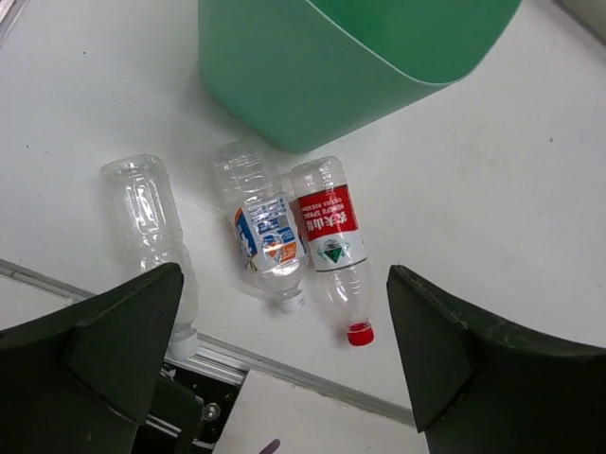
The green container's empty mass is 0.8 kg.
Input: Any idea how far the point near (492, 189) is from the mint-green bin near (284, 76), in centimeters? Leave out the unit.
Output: 41.8
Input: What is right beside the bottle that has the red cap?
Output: A clear bottle with a blue, white and orange label is right beside it.
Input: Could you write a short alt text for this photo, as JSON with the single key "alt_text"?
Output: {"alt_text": "Three clear plastic bottles lying on a white surface near a green container, with dark gripper fingers at the bottom corners"}
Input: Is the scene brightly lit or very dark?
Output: Fairly brightly lit
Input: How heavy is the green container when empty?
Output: 0.8 kg
